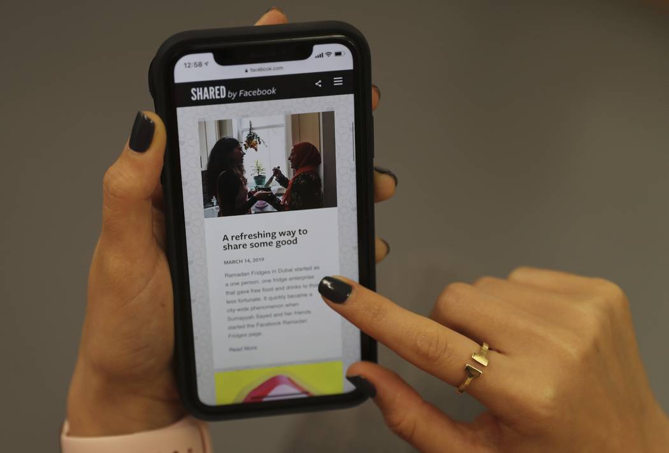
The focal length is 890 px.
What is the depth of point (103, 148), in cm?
43.7
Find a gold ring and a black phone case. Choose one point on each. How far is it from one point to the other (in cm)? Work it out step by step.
Gold ring: pixel (473, 369), depth ≈ 30.0 cm
Black phone case: pixel (178, 216), depth ≈ 32.8 cm
Difference in the image plane ≈ 11.7 cm
Depth difference = 32.8 − 30.0 = 2.8 cm
Distance = √(difference in the image plane² + depth difference²) = √(11.7² + 2.8²) = 12.0 cm
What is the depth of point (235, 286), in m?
0.338
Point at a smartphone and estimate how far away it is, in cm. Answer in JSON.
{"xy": [294, 236], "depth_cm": 33.6}
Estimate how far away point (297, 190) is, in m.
0.332
